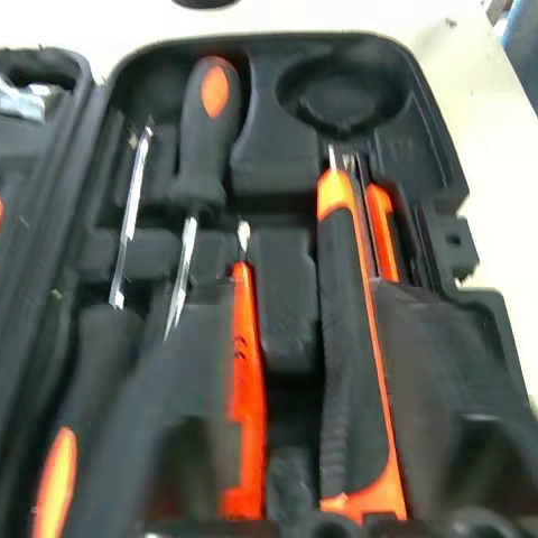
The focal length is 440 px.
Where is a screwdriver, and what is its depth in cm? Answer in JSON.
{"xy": [211, 101], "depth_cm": 18.1}
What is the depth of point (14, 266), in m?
0.142
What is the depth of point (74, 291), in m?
0.142
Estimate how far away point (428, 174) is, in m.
0.157
